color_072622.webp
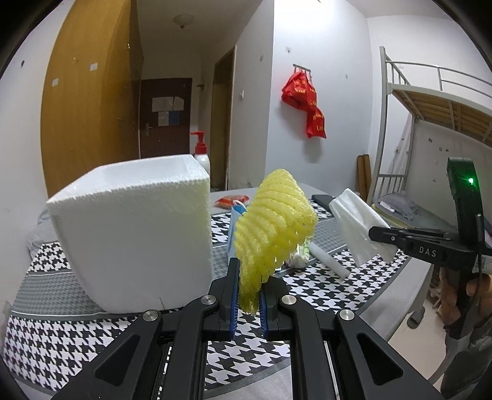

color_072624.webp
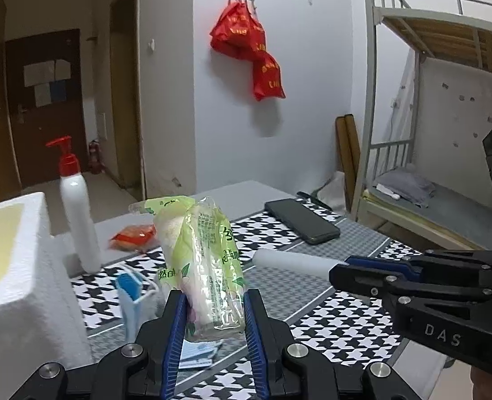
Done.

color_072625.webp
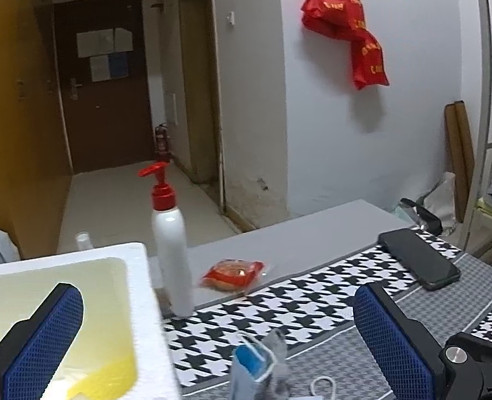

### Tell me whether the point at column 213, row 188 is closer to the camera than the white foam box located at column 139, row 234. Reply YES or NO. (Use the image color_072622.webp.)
NO

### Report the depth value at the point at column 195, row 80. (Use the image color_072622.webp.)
3.04 m

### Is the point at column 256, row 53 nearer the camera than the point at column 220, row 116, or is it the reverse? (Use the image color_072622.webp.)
the point at column 256, row 53

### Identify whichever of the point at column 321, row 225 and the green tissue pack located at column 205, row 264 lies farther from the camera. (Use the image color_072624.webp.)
the point at column 321, row 225

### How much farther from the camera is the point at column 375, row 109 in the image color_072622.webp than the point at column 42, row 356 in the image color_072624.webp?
1.69 m

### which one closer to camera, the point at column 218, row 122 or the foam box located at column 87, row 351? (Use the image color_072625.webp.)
the foam box located at column 87, row 351

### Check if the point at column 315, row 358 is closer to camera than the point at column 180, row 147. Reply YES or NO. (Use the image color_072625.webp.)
YES

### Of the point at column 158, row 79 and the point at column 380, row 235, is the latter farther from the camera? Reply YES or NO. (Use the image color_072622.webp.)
NO

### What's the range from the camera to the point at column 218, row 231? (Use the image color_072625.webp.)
2.23 m

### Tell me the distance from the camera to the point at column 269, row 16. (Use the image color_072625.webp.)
1.34 m

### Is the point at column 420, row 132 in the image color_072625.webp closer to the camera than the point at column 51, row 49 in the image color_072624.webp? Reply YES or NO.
YES

